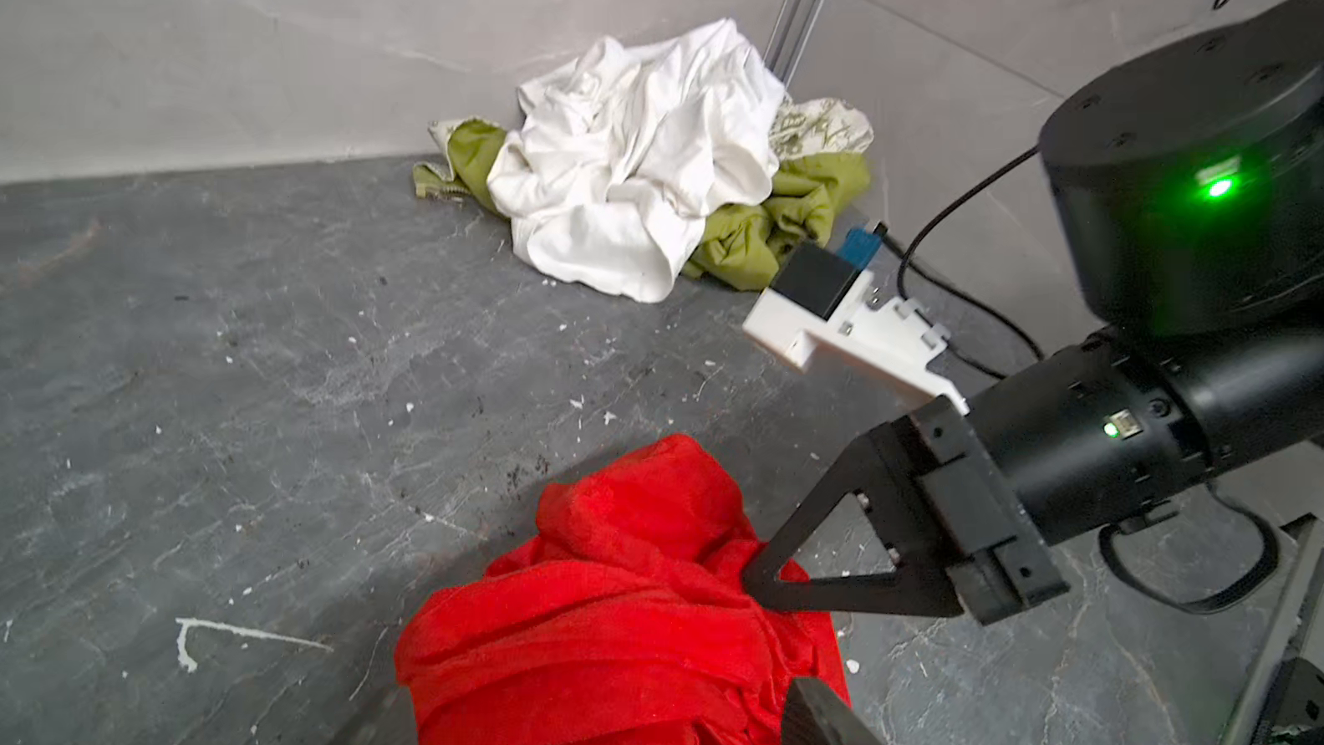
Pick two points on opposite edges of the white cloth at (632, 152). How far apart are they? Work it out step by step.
True size: about 27.9 cm
Edges: (524, 259), (747, 40)
Size in the image = sqrt((747 - 524)^2 + (259 - 40)^2) = 313 px
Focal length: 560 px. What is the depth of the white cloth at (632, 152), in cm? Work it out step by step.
Depth = focal length * true size / size in the image = 560 * 27.9 / 313 = 49.9 cm
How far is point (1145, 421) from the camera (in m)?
0.17
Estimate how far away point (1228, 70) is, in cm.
14.2
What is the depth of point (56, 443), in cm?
29.8
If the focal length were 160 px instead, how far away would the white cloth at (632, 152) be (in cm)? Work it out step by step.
Depth = focal length * true size / size in the image = 160 * 27.9 / 313 = 14.3 cm
